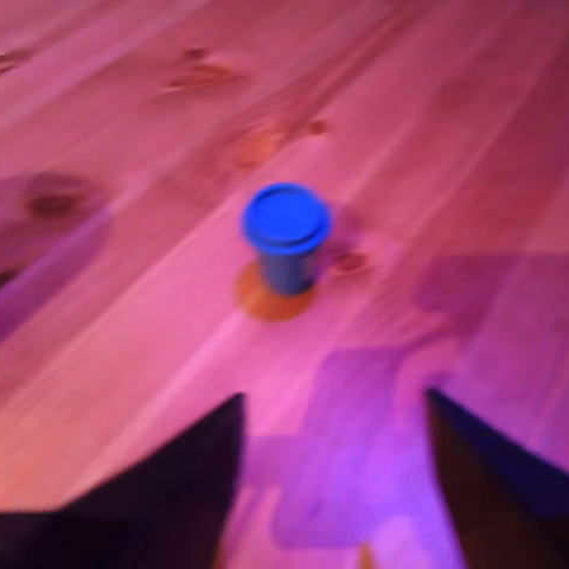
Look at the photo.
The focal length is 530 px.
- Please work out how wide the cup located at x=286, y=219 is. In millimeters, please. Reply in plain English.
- A gripper closing on the cup located at x=286, y=219 needs an opening of about 31 mm.
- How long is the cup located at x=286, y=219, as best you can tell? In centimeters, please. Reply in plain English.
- Based on the photo, the length of the cup located at x=286, y=219 is estimated at 4.7 cm.
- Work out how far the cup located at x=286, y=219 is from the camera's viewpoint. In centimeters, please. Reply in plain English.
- Relative to the camera, the cup located at x=286, y=219 sits at a depth of 21.1 cm.
